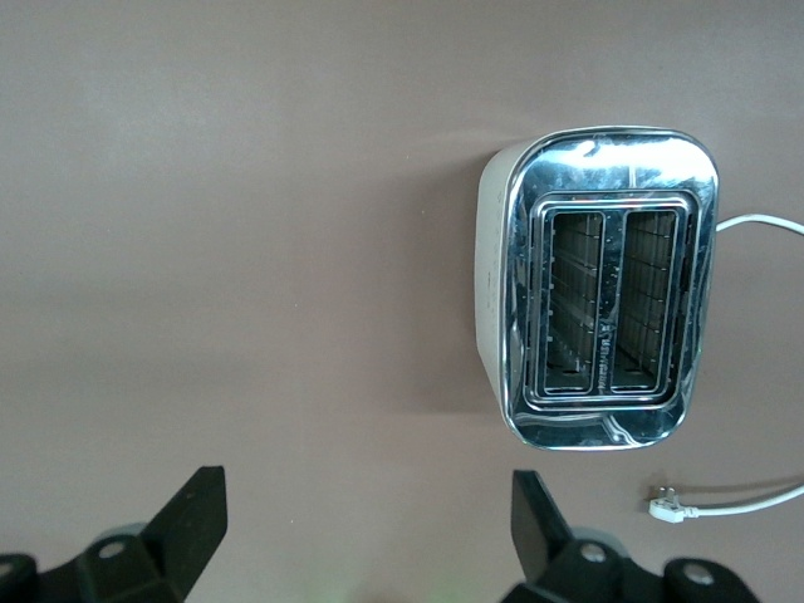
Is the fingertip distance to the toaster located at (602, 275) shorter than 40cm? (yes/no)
yes

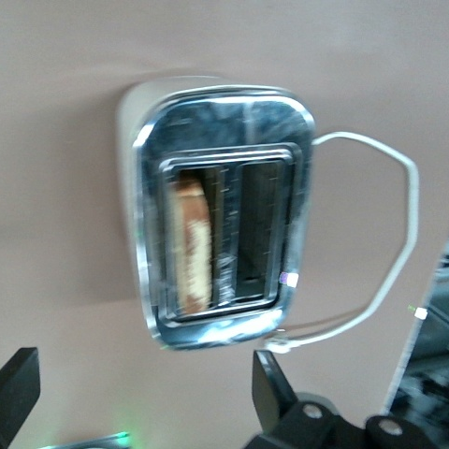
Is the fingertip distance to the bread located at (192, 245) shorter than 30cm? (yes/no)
yes

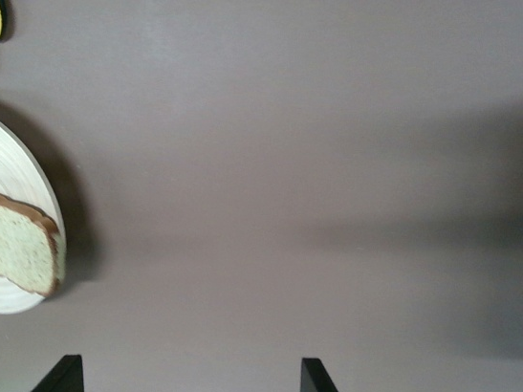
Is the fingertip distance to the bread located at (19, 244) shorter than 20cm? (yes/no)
no

